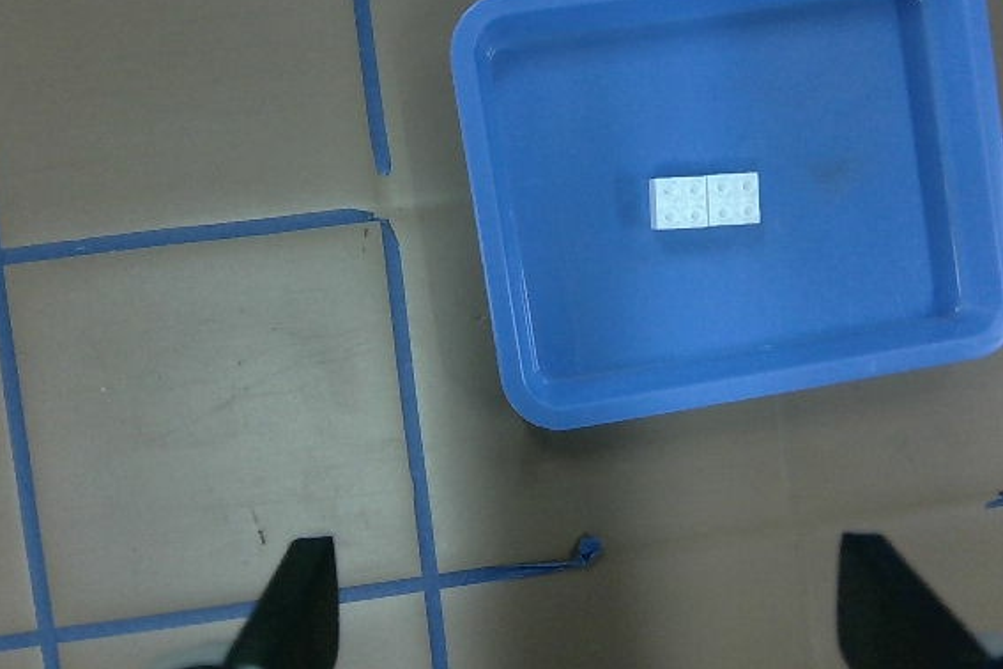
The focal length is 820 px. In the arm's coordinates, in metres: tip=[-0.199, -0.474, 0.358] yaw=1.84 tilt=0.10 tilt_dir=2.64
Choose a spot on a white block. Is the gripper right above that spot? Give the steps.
White block: at (678, 200)
Spot straight below the gripper: (511, 325)
Error right in the picture ~ 0.105 m
Error up in the picture ~ 0.076 m
Picture right, in the arm's axes = (cos(yaw), sin(yaw)) = (cos(1.84), sin(1.84)) = (-0.266, 0.964)
Picture up, in the arm's axes = (-sin(yaw), cos(yaw)) = (-0.964, -0.266)
Move = error right * picture right + error up * picture up = 0.105 * (-0.266, 0.964) + 0.076 * (-0.964, -0.266) = (-0.101, 0.081) m
Goal = tip + move = (-0.199, -0.474) + (-0.101, 0.081) = (-0.300, -0.393) m
Length of the move = sqrt((-0.101)**2 + 0.081**2) = 0.129 m
Lined up (within 0.02 m)? 0.129 >= 0.02, so no
